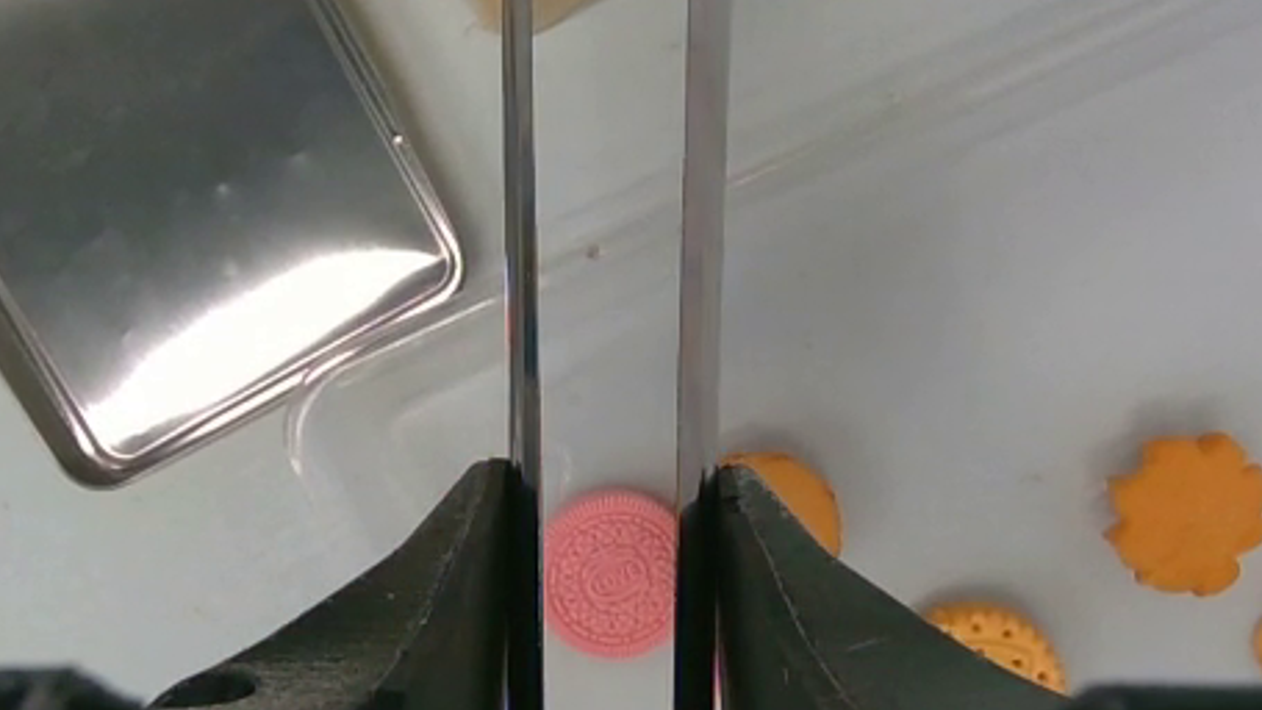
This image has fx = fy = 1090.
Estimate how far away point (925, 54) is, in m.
0.28
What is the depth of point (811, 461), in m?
0.29
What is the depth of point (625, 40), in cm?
27.9
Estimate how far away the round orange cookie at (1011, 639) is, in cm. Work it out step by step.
Actual span ≈ 3.4 cm
Opposite edges: (941, 605), (1060, 664)
Apparent span = √((1060 - 941)² + (664 - 605)²) = 133 px
Depth = focal length × actual span / apparent span = 1090 × 3.4 / 133 = 27.9 cm
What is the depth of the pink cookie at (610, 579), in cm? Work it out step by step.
Actual span ≈ 4.4 cm
Opposite edges: (610, 492), (610, 655)
Apparent span = 655 - 492 = 163 px
Depth = focal length × actual span / apparent span = 1090 × 4.4 / 163 = 29.4 cm
